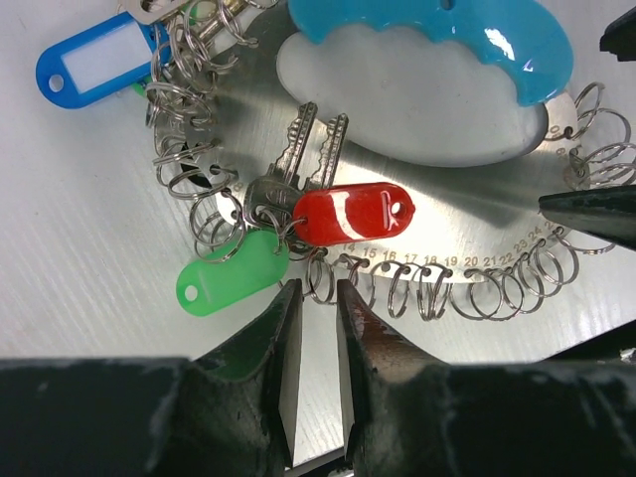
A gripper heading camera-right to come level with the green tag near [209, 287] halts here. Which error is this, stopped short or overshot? overshot
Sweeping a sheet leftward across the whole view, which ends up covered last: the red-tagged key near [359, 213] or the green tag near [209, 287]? the green tag
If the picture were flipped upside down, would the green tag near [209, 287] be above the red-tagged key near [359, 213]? yes
